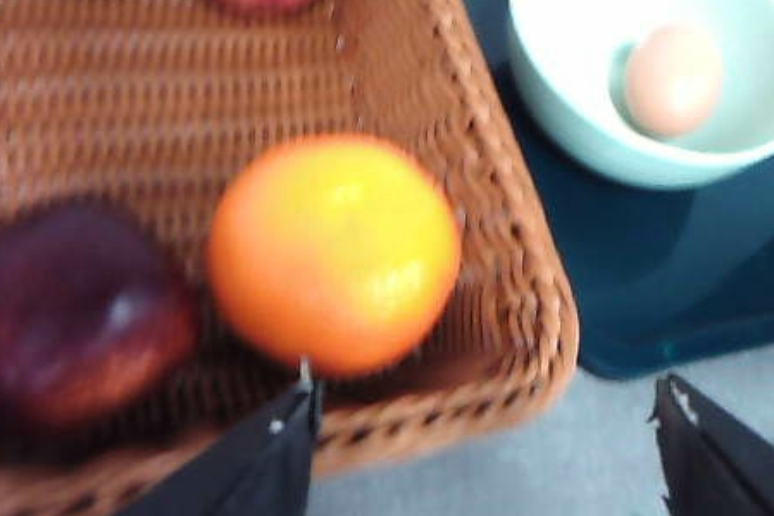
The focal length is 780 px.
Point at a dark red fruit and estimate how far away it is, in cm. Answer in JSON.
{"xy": [59, 314], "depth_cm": 19.3}
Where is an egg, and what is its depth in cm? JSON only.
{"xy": [676, 78], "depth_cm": 35.1}
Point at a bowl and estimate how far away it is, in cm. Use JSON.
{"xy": [578, 7], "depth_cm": 37.6}
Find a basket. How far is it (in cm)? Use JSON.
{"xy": [183, 94], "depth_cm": 30.3}
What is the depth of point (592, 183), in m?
0.36
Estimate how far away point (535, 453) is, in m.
0.28
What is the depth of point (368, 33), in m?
0.32
